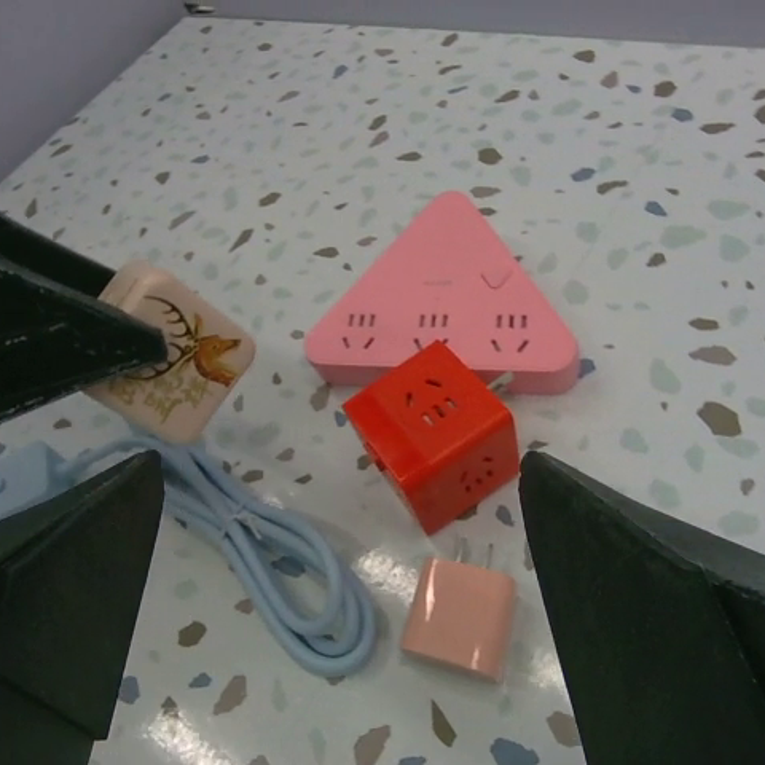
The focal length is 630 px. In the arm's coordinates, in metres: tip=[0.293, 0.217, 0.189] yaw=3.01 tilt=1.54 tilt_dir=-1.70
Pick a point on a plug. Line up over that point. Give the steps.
Plug: pixel (458, 625)
Going straight down, the gripper lands at: (451, 642)
Offset right in the picture ≈ 0.003 m
Offset up in the picture ≈ 0.006 m
Picture right, in the arm's axes = (cos(yaw), sin(yaw)) = (cos(3.01), sin(3.01)) = (-0.991, 0.131)
Picture up, in the arm's axes = (-sin(yaw), cos(yaw)) = (-0.131, -0.991)
Move = offset right × picture right + offset up × picture up = 0.003 × (-0.991, 0.131) + 0.006 × (-0.131, -0.991) = (-0.004, -0.006) m
New position = tip + move = (0.293, 0.217) + (-0.004, -0.006) = (0.289, 0.211) m
Length of the move = √((-0.004)² + (-0.006)²) = 0.007 m
Lined up before moving (within 0.02 m)? 0.007 < 0.02, so yes
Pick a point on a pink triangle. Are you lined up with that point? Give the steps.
Pink triangle: pixel (448, 282)
Going straight down, the gripper lands at: (451, 642)
Offset right in the picture ≈ 0.022 m
Offset up in the picture ≈ 0.184 m
Picture right, in the arm's axes = (cos(yaw), sin(yaw)) = (cos(3.01), sin(3.01)) = (-0.991, 0.131)
Picture up, in the arm's axes = (-sin(yaw), cos(yaw)) = (-0.131, -0.991)
Move = offset right × picture right + offset up × picture up = 0.022 × (-0.991, 0.131) + 0.184 × (-0.131, -0.991) = (-0.046, -0.179) m
New position = tip + move = (0.293, 0.217) + (-0.046, -0.179) = (0.247, 0.038) m
Length of the move = √((-0.046)² + (-0.179)²) = 0.185 m
Lined up (within 0.02 m)? 0.185 ≥ 0.02, so no
